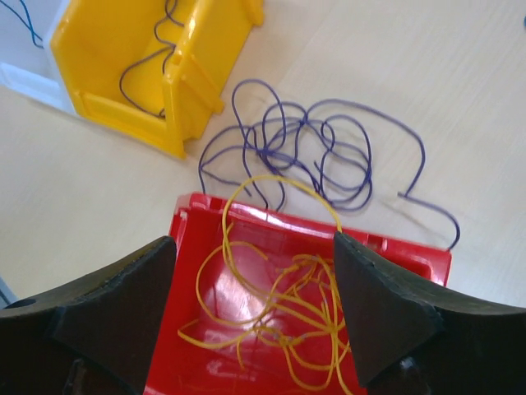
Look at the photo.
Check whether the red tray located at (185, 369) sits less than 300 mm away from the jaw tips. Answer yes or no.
Yes

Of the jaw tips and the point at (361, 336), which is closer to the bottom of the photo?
The point at (361, 336)

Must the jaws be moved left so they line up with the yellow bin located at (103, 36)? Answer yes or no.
Yes

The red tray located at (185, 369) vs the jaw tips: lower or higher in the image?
Lower

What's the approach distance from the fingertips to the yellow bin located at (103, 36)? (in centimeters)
~20.5 cm

